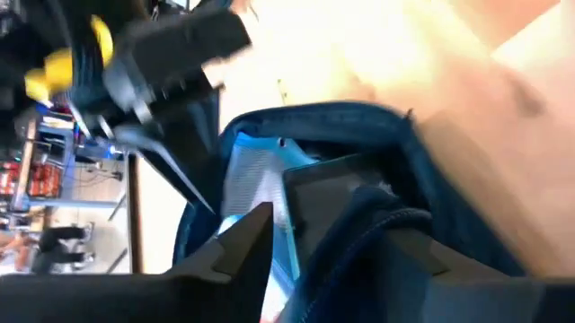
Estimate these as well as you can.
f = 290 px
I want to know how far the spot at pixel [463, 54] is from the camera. Looks like 221 mm.
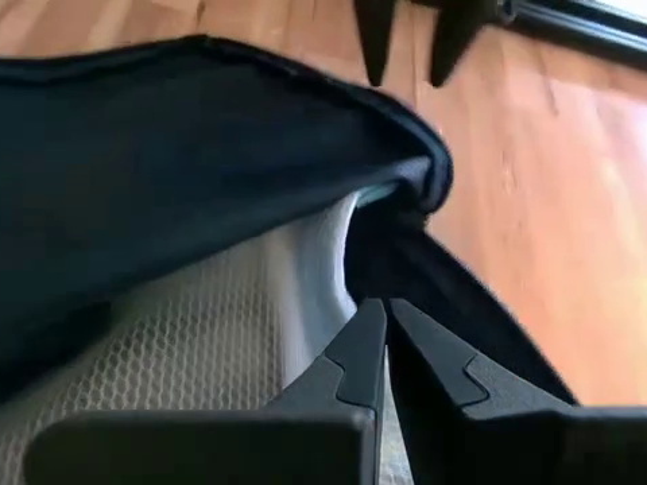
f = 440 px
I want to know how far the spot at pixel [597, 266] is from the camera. Looks like 288 mm.
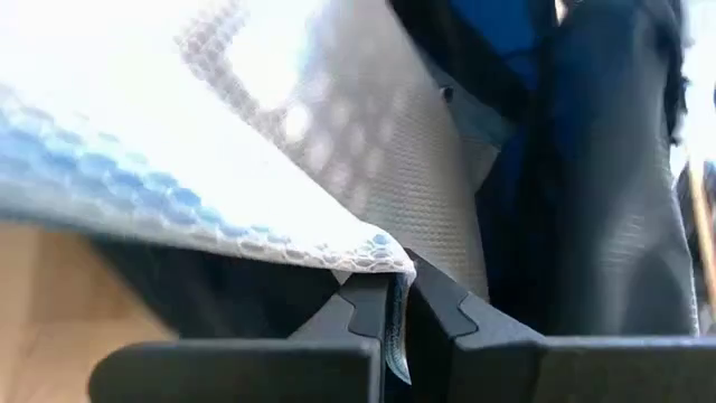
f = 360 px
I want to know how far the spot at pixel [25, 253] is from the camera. Looks like 115 mm.
